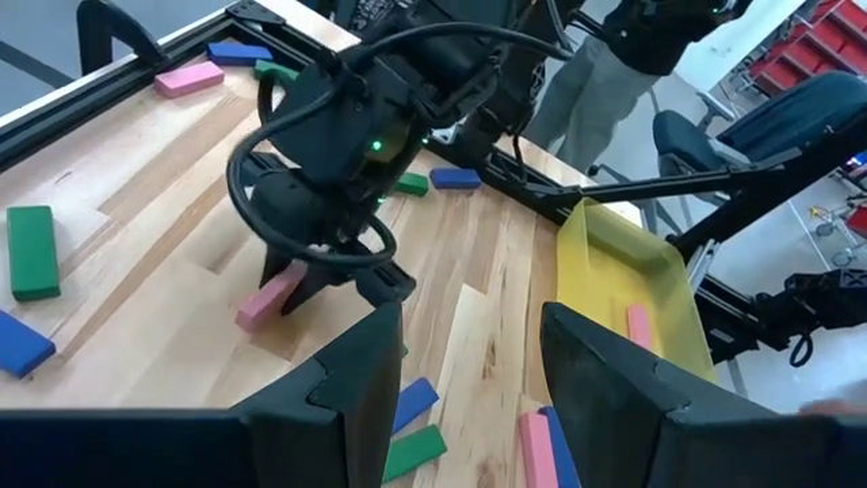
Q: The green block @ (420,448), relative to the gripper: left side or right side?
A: Left.
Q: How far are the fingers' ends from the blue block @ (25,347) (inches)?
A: Roughly 12.9 inches.
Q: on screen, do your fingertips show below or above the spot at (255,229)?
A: Below.
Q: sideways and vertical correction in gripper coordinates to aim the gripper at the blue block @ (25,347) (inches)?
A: Left: 10.9 inches, down: 4.0 inches.
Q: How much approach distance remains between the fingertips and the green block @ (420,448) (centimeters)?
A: Roughly 18.7 centimeters.
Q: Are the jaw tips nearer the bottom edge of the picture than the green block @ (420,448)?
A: No.
